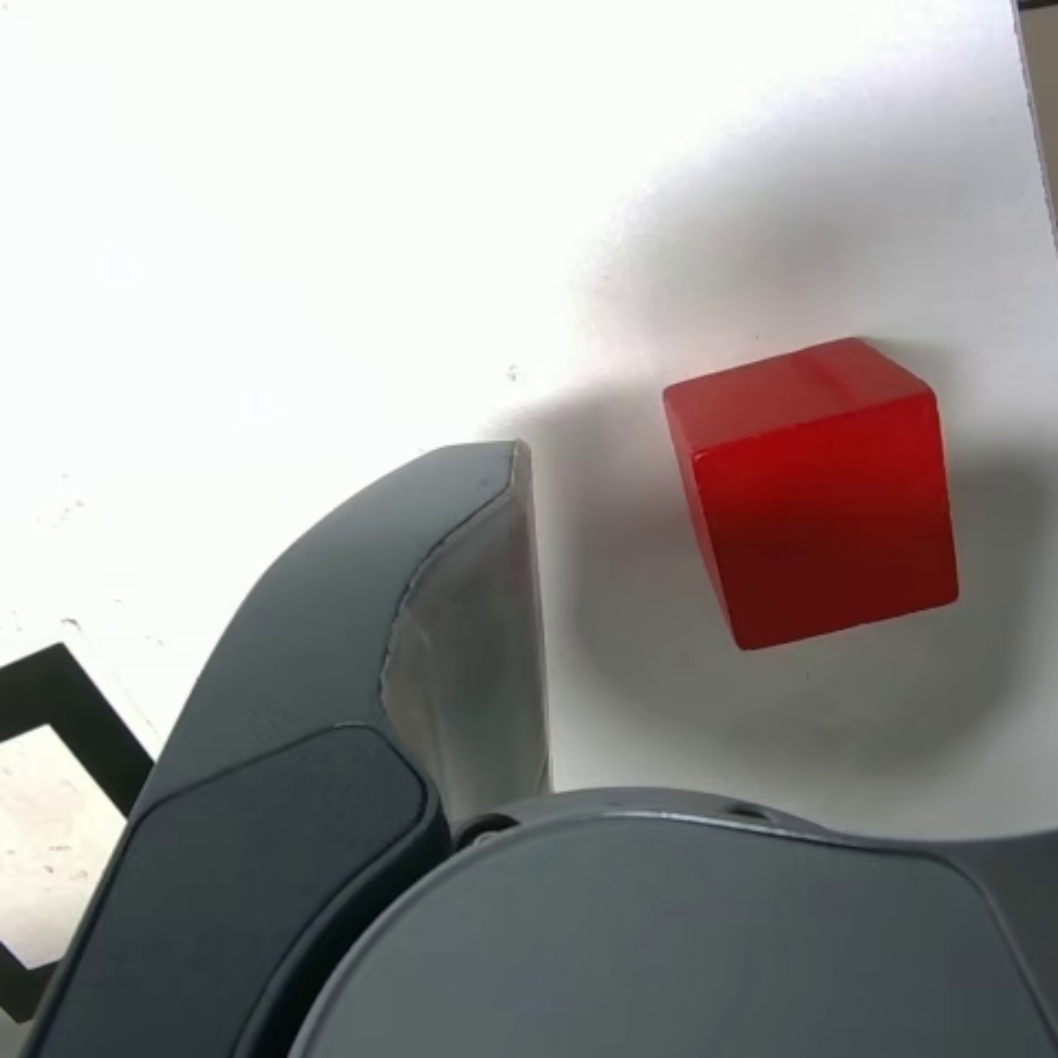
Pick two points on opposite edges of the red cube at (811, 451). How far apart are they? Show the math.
Real size: about 5.4 cm
Edges: (787, 353), (855, 624)
Apparent size = sqrt((855 - 787)^2 + (624 - 353)^2) = 279 px
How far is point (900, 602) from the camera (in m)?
0.148
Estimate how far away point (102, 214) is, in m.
0.166
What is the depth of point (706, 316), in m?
0.170
